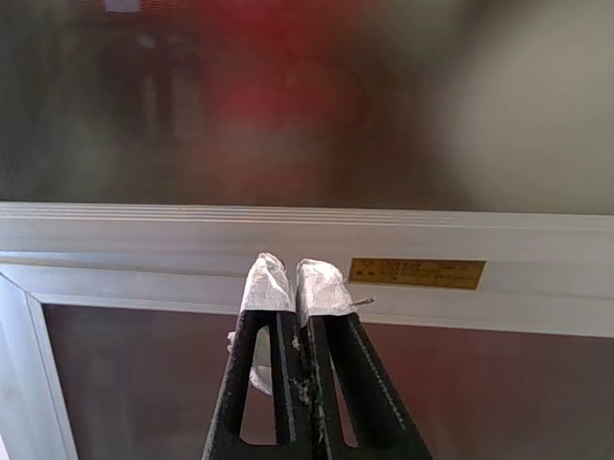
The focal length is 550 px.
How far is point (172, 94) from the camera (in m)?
0.33
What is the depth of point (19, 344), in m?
0.44
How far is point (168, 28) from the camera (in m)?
0.31
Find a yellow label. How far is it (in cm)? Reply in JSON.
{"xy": [423, 273], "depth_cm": 36.2}
